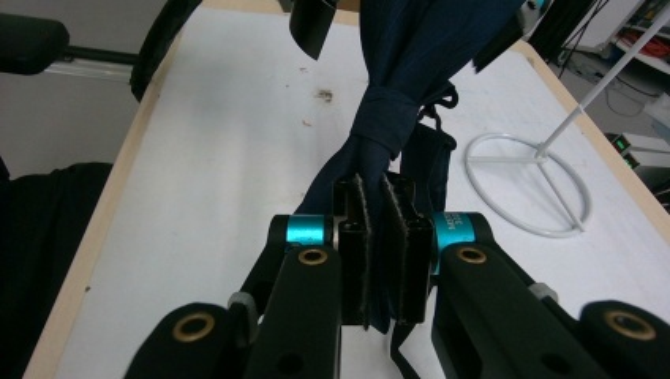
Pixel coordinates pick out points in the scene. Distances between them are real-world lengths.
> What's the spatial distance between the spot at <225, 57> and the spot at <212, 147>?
14.6 cm
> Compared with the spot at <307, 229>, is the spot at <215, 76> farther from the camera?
Yes
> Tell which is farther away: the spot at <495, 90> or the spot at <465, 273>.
The spot at <495, 90>
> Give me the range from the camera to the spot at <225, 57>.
39.5 cm
